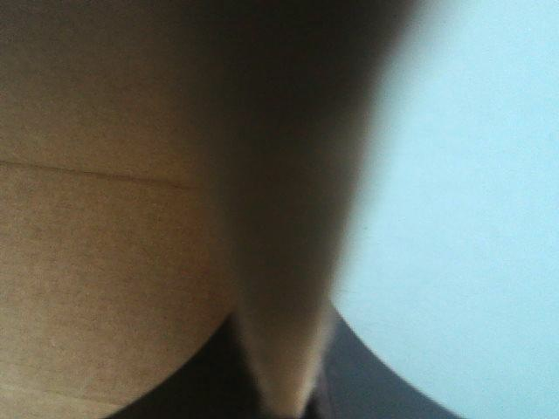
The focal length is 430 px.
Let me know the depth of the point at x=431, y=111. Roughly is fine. About 37 centimetres.
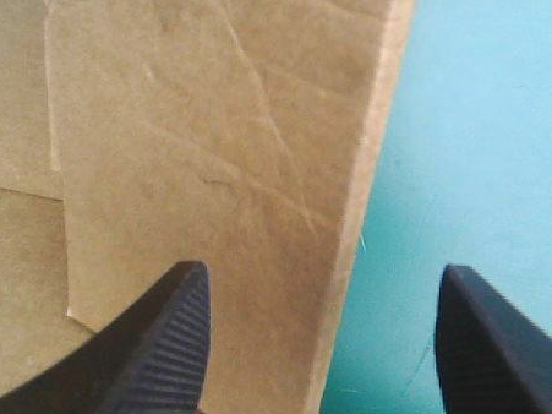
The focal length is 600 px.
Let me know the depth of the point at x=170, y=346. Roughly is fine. About 10 centimetres.
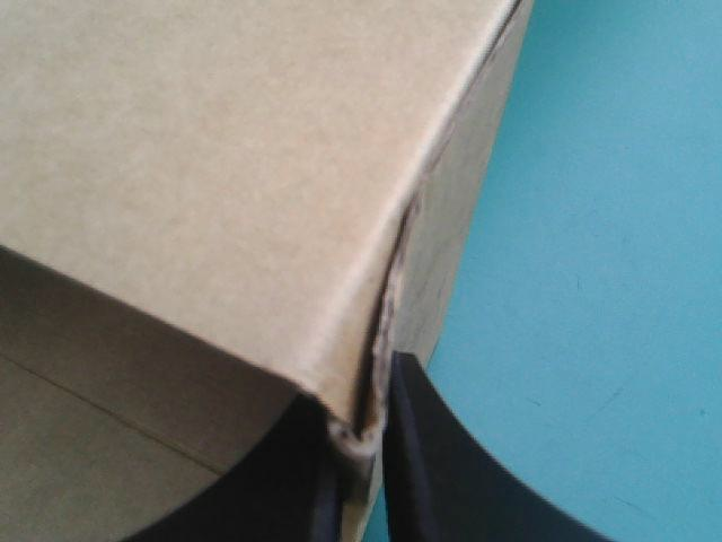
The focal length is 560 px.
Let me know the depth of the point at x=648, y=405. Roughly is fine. About 25 centimetres.
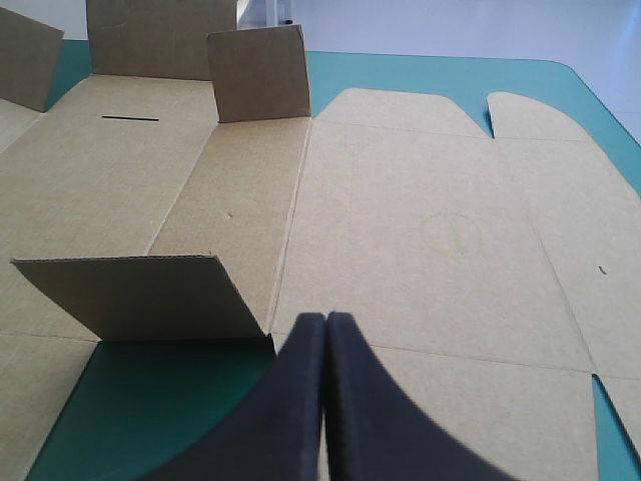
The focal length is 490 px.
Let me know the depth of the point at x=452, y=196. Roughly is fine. About 41 centimetres.
